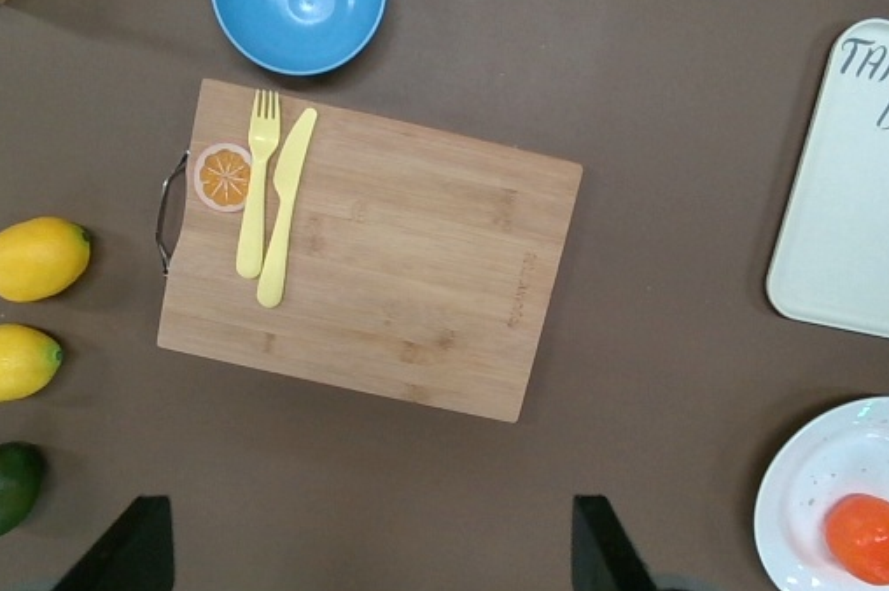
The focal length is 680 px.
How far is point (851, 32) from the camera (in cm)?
57.4
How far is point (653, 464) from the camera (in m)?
0.63
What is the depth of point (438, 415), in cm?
62.2
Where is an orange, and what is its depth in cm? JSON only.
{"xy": [872, 535], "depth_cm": 58.2}
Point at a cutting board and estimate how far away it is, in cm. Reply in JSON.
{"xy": [429, 233], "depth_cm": 58.4}
